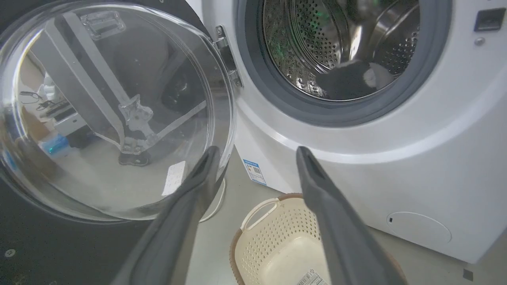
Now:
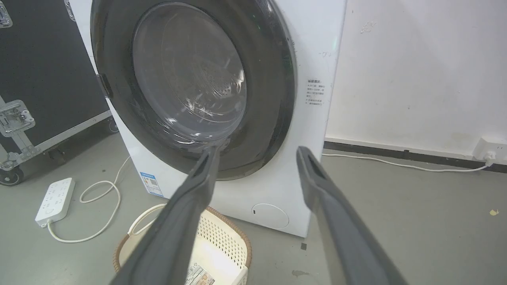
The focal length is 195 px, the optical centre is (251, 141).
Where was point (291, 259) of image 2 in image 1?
out of view
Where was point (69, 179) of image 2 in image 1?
[184, 163]
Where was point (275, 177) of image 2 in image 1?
[445, 179]
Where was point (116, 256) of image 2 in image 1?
[231, 255]
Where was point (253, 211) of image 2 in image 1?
[390, 219]
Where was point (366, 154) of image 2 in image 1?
out of view
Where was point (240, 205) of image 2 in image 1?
[369, 208]
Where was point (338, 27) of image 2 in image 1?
out of view
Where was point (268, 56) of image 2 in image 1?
out of view
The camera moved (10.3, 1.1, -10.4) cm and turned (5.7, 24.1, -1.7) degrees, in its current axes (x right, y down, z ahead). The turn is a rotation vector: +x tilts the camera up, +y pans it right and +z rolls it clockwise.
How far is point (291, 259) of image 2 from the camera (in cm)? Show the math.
In image 1: out of view, so can't triangulate
Estimated depth ≈ 56.4 cm
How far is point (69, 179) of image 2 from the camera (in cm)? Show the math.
In image 1: (184, 163)
Lens distortion: too large to triangulate
Estimated depth ≈ 87.3 cm
